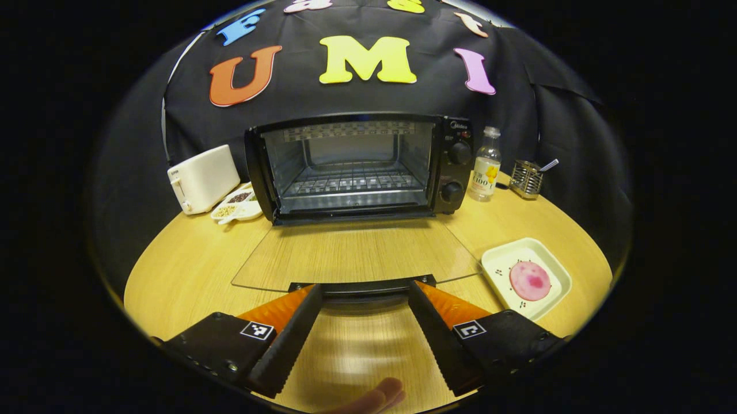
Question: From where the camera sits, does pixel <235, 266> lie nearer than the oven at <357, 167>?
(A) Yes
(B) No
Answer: A

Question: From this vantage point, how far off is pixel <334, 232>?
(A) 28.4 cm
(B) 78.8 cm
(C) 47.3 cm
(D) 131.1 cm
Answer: A

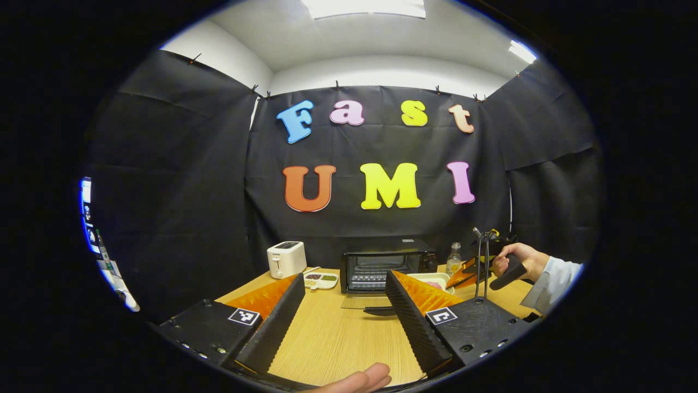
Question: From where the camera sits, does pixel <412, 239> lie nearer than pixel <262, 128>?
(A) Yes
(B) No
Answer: A

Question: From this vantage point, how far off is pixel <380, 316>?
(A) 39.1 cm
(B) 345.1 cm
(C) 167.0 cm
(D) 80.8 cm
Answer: A

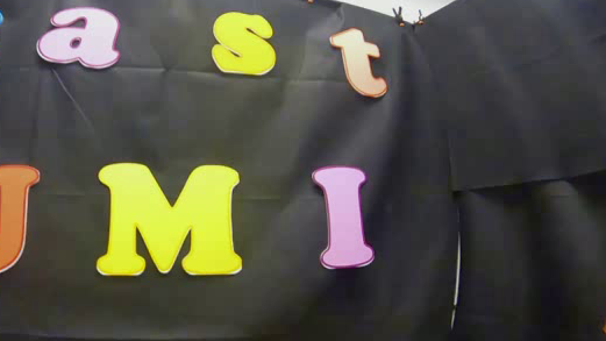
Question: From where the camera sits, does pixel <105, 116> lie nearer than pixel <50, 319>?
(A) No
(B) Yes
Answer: A

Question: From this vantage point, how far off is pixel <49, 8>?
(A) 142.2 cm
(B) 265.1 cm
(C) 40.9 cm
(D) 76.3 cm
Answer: D

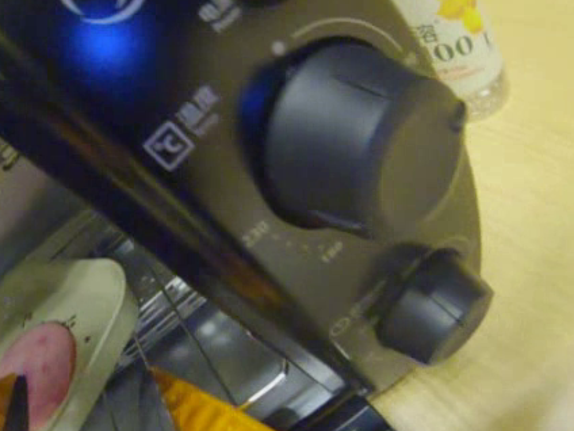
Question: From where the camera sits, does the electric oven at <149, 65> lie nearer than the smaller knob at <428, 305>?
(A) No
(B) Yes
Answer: B

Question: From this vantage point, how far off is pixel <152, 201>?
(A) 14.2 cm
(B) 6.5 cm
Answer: B

